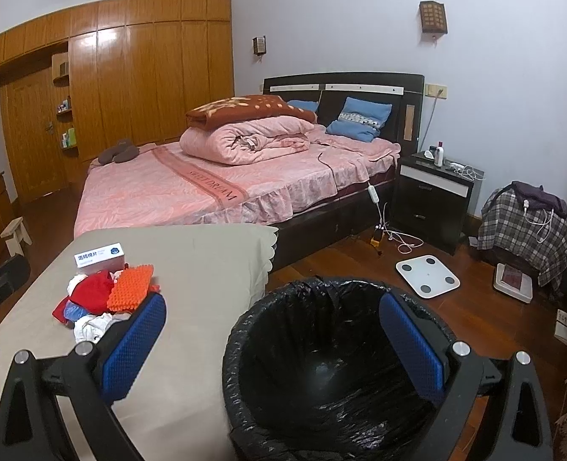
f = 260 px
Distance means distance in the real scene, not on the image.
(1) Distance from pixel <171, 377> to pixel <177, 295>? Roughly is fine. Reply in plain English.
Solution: The segment joining pixel <177, 295> and pixel <171, 377> has a length of 174 millimetres.
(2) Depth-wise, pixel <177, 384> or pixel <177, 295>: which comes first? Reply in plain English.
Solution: Depth-wise, of pixel <177, 384> and pixel <177, 295>, the nearer is pixel <177, 384>.
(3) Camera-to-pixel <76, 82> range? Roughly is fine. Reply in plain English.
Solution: From the lens, pixel <76, 82> is about 1967 millimetres away.
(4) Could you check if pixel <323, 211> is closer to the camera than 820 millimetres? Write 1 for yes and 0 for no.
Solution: 0
